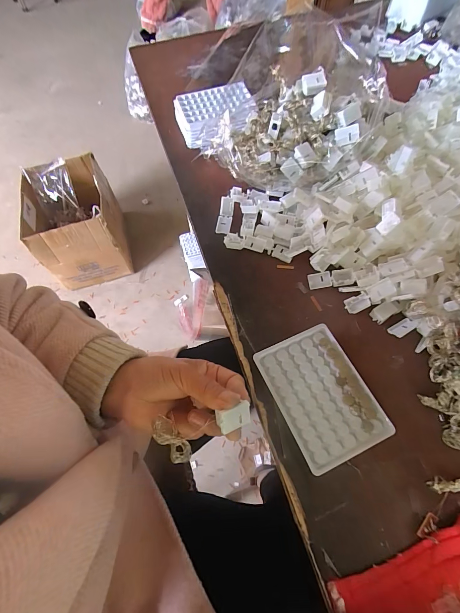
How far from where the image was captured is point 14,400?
0.687 feet

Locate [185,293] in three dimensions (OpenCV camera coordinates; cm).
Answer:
(-17.5, -5.0, 118.1)

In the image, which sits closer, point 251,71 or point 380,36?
point 251,71

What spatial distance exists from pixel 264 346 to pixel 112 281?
3.483 ft

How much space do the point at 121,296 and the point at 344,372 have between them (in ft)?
3.56

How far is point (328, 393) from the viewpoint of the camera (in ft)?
1.04

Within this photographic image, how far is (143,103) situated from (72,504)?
188.0 cm

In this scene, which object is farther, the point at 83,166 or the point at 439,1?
the point at 83,166

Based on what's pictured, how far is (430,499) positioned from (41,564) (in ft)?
1.00

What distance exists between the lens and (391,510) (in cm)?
27.2

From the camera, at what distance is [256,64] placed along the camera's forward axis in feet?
1.25

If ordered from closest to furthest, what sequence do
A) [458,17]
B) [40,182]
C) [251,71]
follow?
[251,71] → [458,17] → [40,182]

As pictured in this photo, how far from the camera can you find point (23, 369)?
0.23 metres

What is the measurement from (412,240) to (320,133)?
0.17m

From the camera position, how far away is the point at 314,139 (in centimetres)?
36.7

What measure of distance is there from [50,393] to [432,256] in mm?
399

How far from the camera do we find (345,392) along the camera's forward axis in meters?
0.32

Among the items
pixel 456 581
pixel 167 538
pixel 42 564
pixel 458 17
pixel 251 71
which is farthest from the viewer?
pixel 458 17

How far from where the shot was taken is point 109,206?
121.5 centimetres

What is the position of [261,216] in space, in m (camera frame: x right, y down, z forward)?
(0.045, -0.127, 0.424)

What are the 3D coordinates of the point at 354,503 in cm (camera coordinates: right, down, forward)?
(11.4, 18.1, 27.6)

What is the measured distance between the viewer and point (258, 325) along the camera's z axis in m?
0.36

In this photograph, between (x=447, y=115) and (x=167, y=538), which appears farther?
(x=447, y=115)
